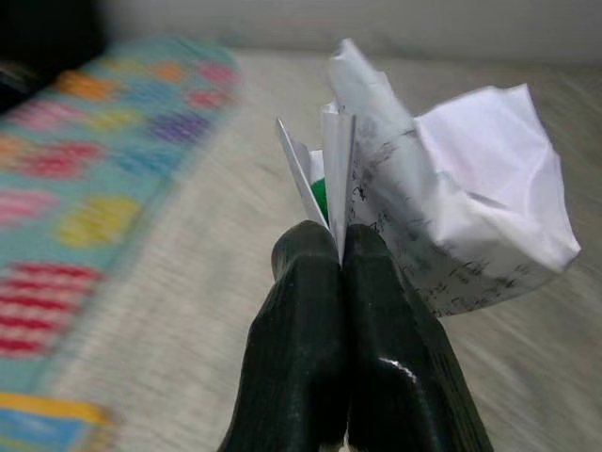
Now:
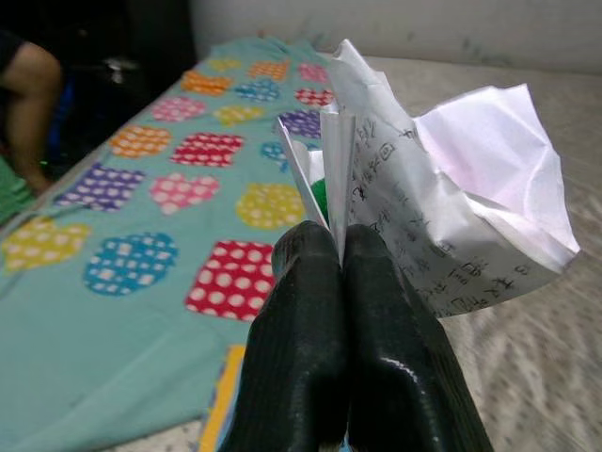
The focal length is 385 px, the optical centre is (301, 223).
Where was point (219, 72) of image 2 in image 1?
[109, 74]
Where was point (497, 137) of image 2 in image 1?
moved
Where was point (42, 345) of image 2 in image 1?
out of view
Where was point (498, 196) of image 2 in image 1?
moved
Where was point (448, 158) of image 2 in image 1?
moved
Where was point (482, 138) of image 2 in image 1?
moved
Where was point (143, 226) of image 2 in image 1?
out of view
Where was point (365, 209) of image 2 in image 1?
moved
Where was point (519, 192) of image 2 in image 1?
moved
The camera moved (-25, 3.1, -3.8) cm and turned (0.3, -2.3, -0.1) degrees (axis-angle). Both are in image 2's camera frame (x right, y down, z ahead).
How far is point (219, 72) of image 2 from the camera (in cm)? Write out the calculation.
Same point in image 1: (109, 74)
Lens distortion: small
Without the rotation = (109, 74) rotated by (-0.3, 2.3, 0.1) degrees = (129, 79)
Parallax in x = 129 - 219 = -90 px
Pixels from centre = 129 - 301 = -172 px
Depth = (focal length × move right - pixels from centre × move ahead) / parallax = (385 × (-25) - (-172) × (-3.8)) / (-90) = (-9625 - 653.6) / (-90) = -10278.6 / (-90) = 114.2 cm
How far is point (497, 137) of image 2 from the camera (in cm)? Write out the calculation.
Same point in image 1: it moved, so can't triangulate
Depth ≈ 11.0 cm
